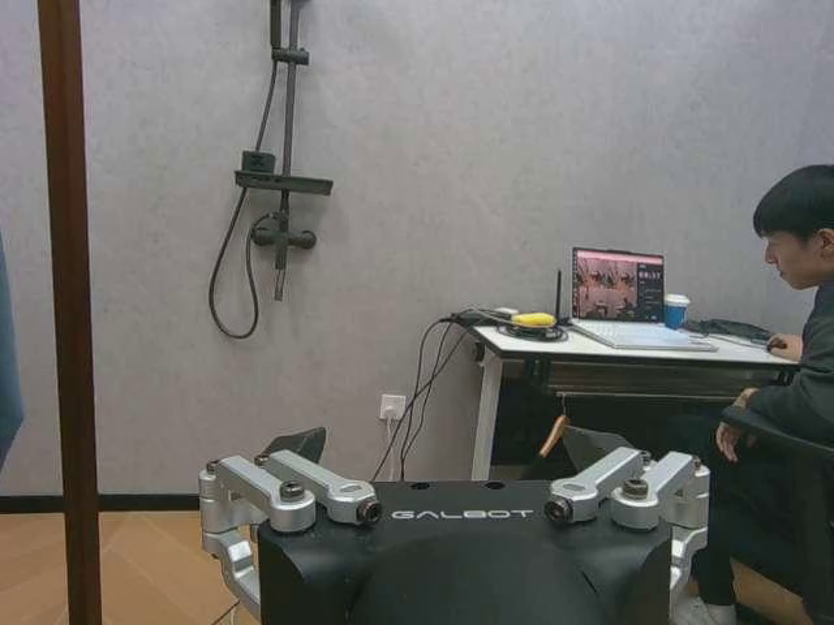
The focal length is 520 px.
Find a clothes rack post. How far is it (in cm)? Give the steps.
Pixel: (69, 314)
Opposite edges: (55, 313), (90, 311)
Size in the image = √((90 - 55)² + (313 - 311)²) = 35 px
Physical size ≈ 5.3 cm
Distance from the camera = focal length · physical size / size in the image = 520 · 5.3 / 35 = 78.7 cm
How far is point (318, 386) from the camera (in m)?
1.74
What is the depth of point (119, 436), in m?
1.66
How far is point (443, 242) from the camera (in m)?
1.72
